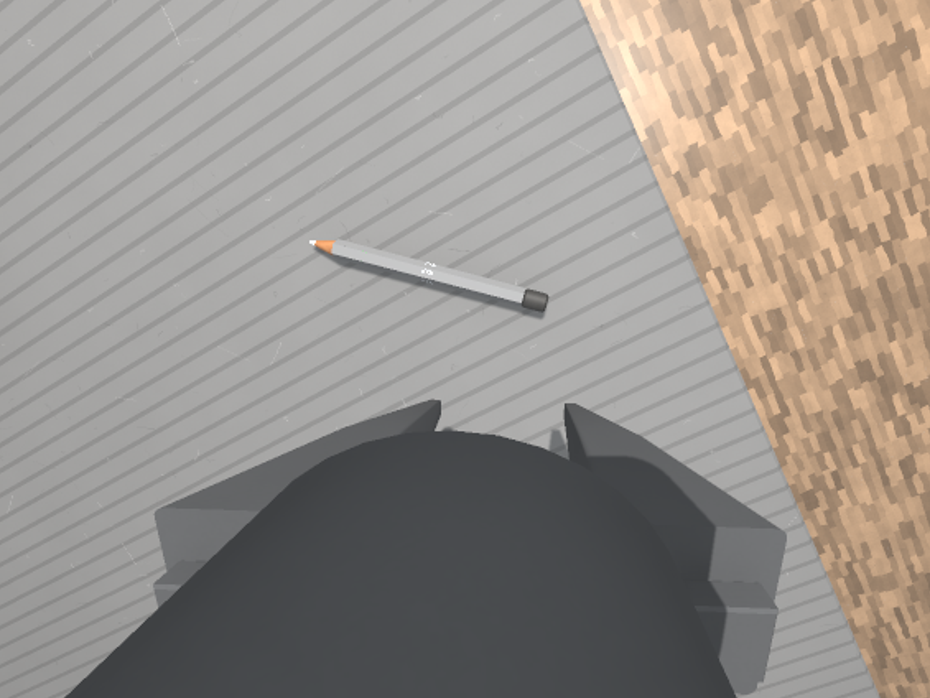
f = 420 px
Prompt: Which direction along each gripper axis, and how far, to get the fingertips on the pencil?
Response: Left: 3.1 centimetres, up: 4.9 centimetres, forward: 3.2 centimetres

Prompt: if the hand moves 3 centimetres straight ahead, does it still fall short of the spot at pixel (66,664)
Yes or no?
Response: Yes

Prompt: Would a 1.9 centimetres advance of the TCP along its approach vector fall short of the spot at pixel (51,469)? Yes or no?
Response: Yes

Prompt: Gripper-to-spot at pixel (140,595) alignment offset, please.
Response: Left: 21.5 centimetres, down: 13.5 centimetres

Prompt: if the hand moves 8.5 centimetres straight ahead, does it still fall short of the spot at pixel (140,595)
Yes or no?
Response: No

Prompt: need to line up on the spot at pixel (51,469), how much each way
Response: Left: 24.8 centimetres, down: 5.6 centimetres

